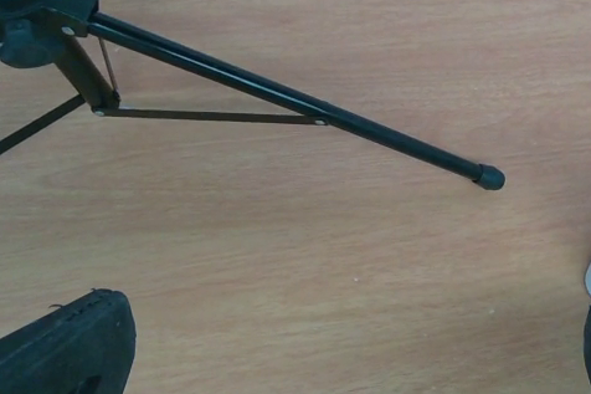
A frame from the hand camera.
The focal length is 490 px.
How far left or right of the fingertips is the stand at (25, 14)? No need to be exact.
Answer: 16 cm left.
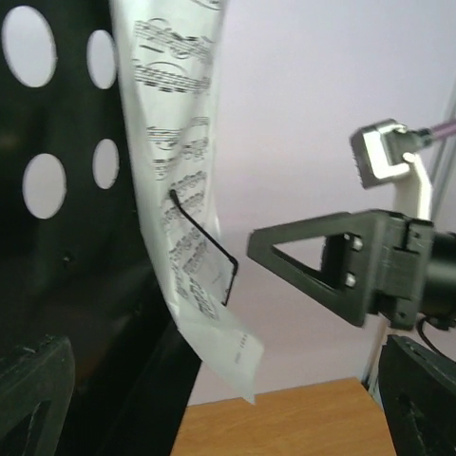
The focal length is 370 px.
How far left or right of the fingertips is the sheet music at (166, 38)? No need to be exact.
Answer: 3 cm left.
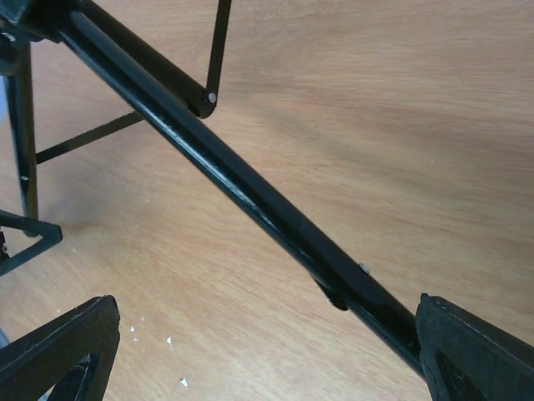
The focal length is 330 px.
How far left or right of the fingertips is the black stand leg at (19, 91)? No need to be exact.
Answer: 14 cm left.
